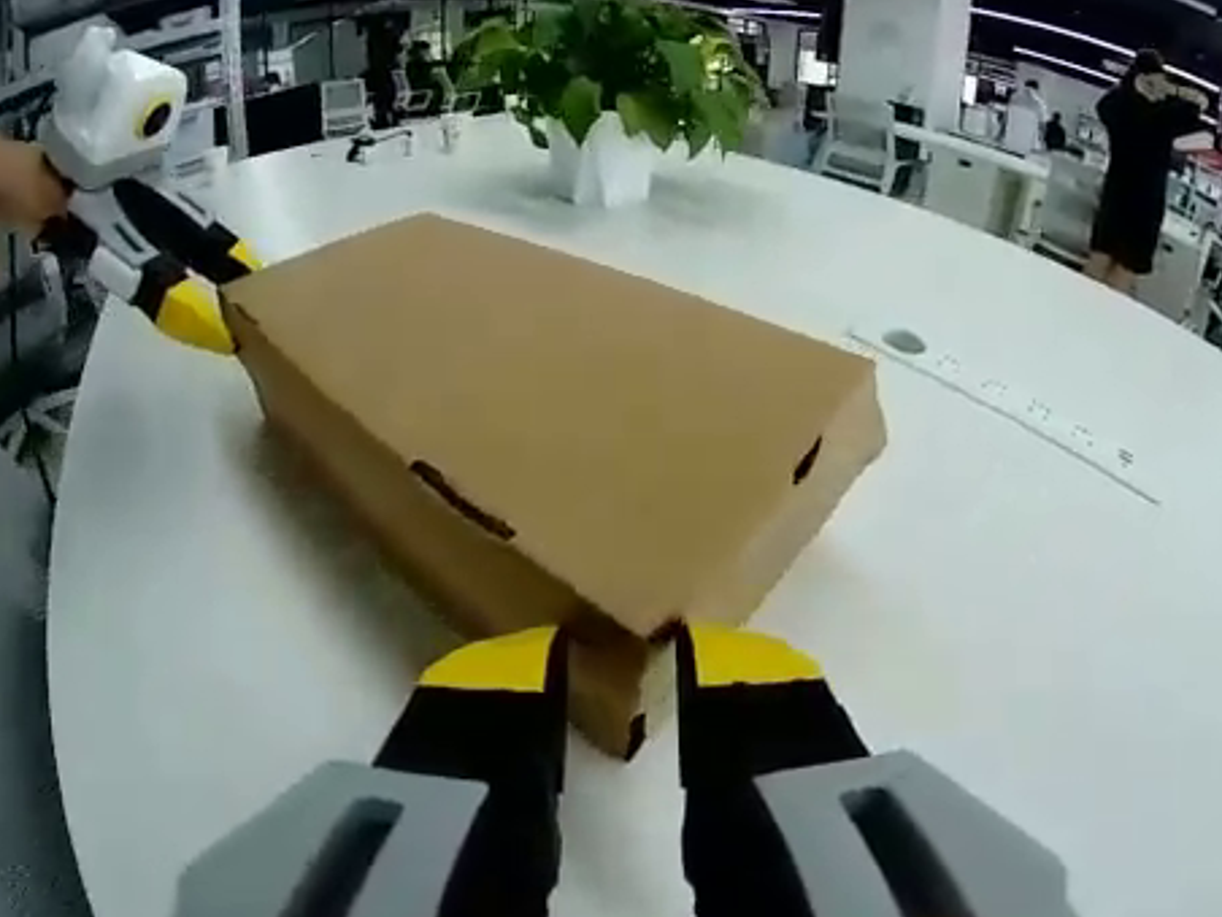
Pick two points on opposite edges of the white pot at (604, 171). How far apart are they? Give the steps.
Actual size ≈ 14.5 cm
Edge pixels: (553, 167), (660, 151)
Apparent size = sqrt((660 - 553)^2 + (167 - 151)^2) = 108 px
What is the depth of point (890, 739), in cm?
16.0
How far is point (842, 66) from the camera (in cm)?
465.0
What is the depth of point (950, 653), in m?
0.19
